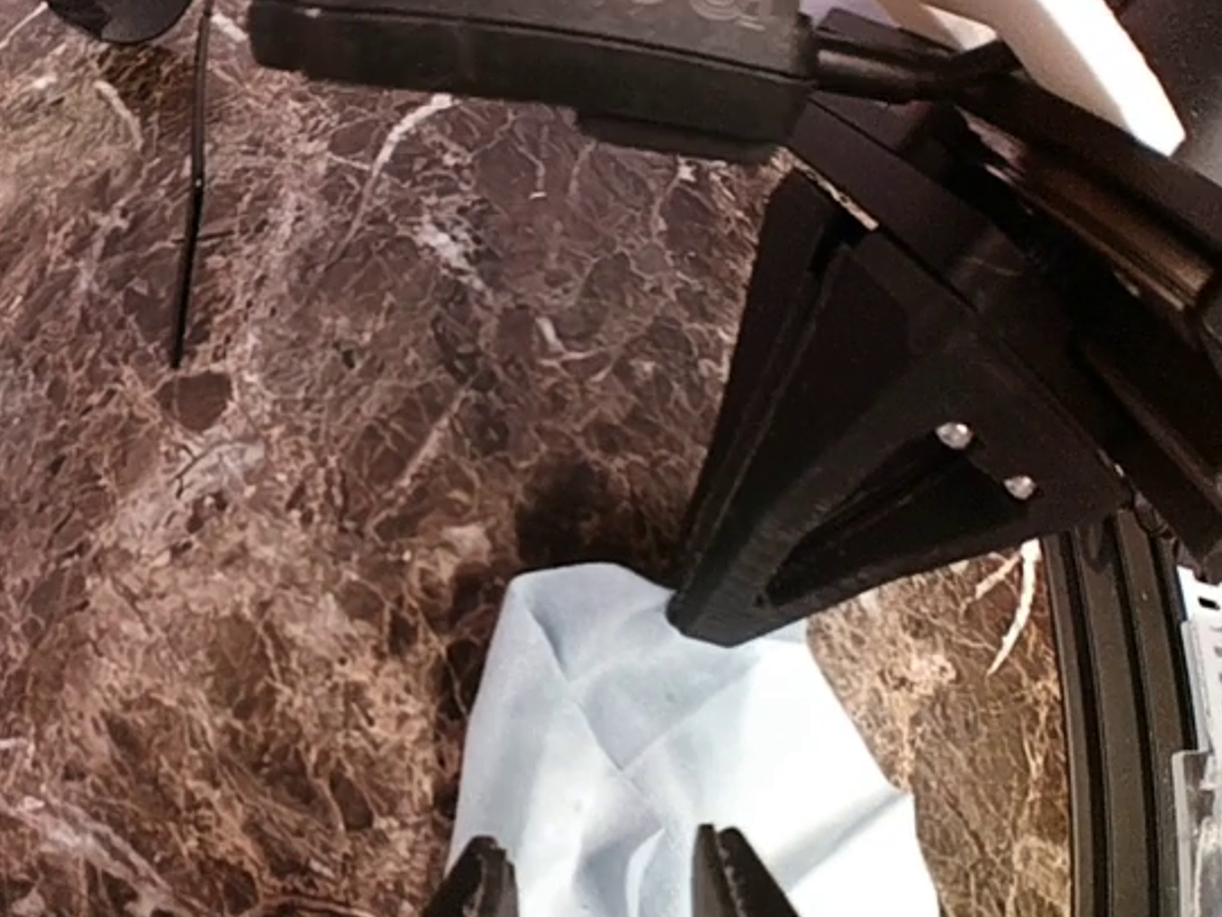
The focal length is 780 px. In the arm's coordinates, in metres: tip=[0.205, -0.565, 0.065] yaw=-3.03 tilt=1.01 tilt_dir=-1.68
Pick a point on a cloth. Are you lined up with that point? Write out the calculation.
Cloth: pixel (620, 732)
Where the gripper would land if lowered vertically: (529, 869)
Gap right in the image: about 0.018 m
Gap up in the image: about 0.027 m
Image right, in the arm's axes = (cos(yaw), sin(yaw)) = (cos(-3.03), sin(-3.03)) = (-0.994, -0.111)
Image up, in the arm's axes = (-sin(yaw), cos(yaw)) = (0.111, -0.994)
Move = gap right * image right + gap up * image up = 0.018 * (-0.994, -0.111) + 0.027 * (0.111, -0.994) = (-0.015, -0.029) m
New position = tip + move = (0.205, -0.565) + (-0.015, -0.029) = (0.190, -0.594) m
Length of the move = sqrt((-0.015)^2 + (-0.029)^2) = 0.033 m
Lined up (within 0.02 m)? 0.033 >= 0.02, so no
